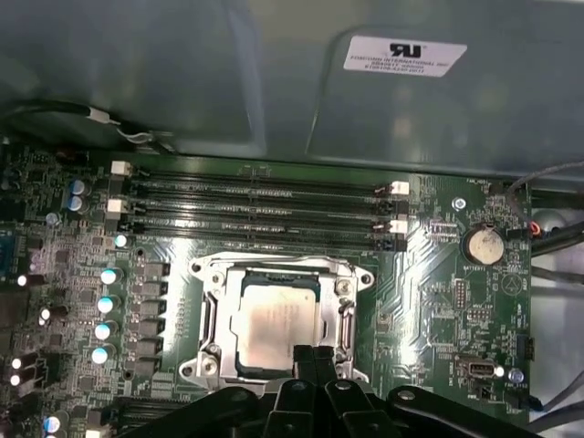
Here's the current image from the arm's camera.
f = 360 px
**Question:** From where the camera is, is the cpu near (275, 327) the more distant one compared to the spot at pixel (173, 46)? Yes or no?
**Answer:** yes

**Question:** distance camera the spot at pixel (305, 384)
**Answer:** 0.114 m

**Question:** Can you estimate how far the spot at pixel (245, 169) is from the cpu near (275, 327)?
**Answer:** 0.088 m

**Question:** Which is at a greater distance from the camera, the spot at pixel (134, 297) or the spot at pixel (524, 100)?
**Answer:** the spot at pixel (134, 297)

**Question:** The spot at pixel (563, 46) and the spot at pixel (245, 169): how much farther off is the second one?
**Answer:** 0.116 m

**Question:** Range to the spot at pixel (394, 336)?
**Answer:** 0.200 m

